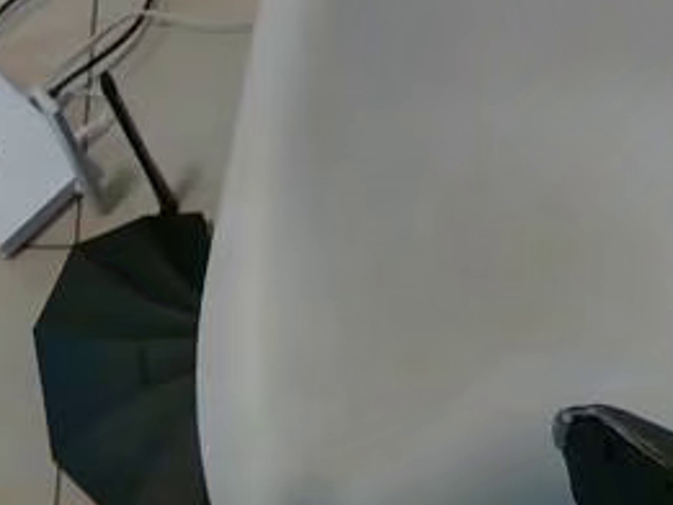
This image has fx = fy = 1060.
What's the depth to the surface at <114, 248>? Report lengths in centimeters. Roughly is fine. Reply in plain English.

The surface at <114, 248> is at a depth of 79 cm.

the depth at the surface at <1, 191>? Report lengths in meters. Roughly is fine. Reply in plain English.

The estimated depth of the surface at <1, 191> from the camera is 0.80 m.

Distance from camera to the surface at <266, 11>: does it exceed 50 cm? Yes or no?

No

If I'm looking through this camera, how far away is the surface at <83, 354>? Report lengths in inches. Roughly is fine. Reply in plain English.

The distance between the lens and the surface at <83, 354> is 30 in.

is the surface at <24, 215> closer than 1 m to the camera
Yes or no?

Yes

